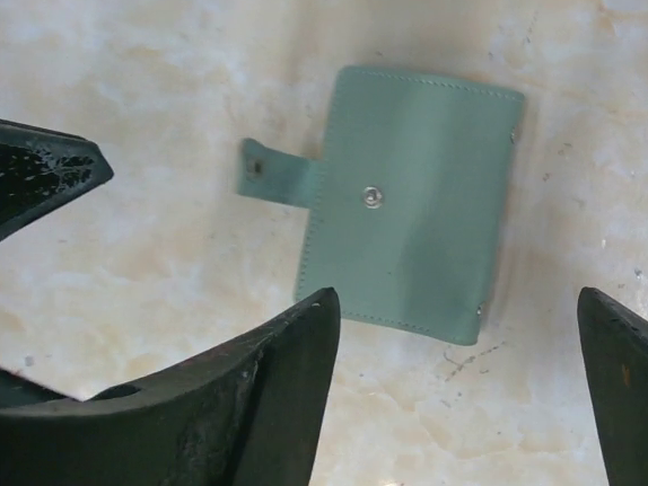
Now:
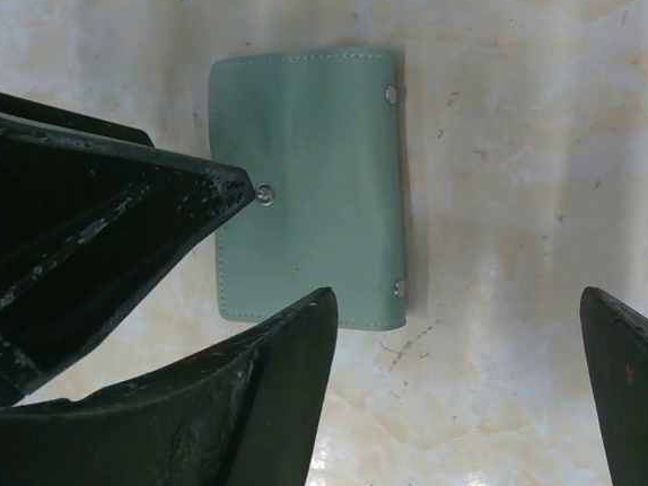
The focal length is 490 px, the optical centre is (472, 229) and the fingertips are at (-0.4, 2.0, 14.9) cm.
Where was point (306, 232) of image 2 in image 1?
[404, 241]
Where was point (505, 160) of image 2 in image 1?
[599, 212]
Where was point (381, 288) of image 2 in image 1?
[463, 305]
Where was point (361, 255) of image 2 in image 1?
[453, 271]
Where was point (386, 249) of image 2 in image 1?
[477, 271]
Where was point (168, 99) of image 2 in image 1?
[282, 85]
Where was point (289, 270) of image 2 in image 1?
[380, 272]
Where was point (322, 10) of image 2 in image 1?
[459, 42]
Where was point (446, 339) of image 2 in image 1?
[508, 361]
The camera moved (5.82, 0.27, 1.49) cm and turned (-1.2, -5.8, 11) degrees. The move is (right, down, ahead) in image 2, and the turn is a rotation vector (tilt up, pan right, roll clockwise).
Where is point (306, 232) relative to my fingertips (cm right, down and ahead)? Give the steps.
In image 1: (404, 241)
Lens distortion: small
Corrected for the turn = (404, 241) rotated by (1.2, 5.8, -11) degrees = (456, 239)
Disparity in x = 456 − 306 = 150 px
Pixels from centre = 456 − 472 = -16 px
Depth = (focal length × move right − pixels from centre × move ahead) / disparity = (490 × 5.82 − (-16) × 1.49) / 150 = (2851.8 − (-23.84)) / 150 = 2875.64 / 150 = 19.2 cm
Right of the camera = (x − centre x) × depth / focal length = (306 − 472) × 19.2 / 490 = -6.5 cm
Down from the camera = (y − centre y) × depth / focal length = (232 − 229) × 19.2 / 490 = 0.1 cm
From the fingertips = (right, down, depth) − fingertips = (-6.5, 0.1, 19.2) − (-0.4, 2.0, 14.9) = (-6.1, -1.9, 4.3) cm
If I closed now, would that point be between the fingertips? no
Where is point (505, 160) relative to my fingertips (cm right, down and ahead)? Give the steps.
In image 1: (599, 212)
Lens distortion: small
Corrected for the turn = (599, 212) rotated by (1.2, 5.8, -11) degrees = (647, 171)
Disparity in x = 647 − 505 = 142 px
Pixels from centre = 647 − 472 = 175 px
Depth = (focal length × move right − pixels from centre × move ahead) / disparity = (490 × 5.82 − 175 × 1.49) / 142 = (2851.8 − 260.75) / 142 = 2591.05 / 142 = 18.2 cm
Right of the camera = (x − centre x) × depth / focal length = (505 − 472) × 18.2 / 490 = 1.2 cm
Down from the camera = (y − centre y) × depth / focal length = (160 − 229) × 18.2 / 490 = -2.6 cm
From the fingertips = (right, down, depth) − fingertips = (1.2, -2.6, 18.2) − (-0.4, 2.0, 14.9) = (1.6, -4.6, 3.3) cm
If I closed now, would that point be between the fingertips? no
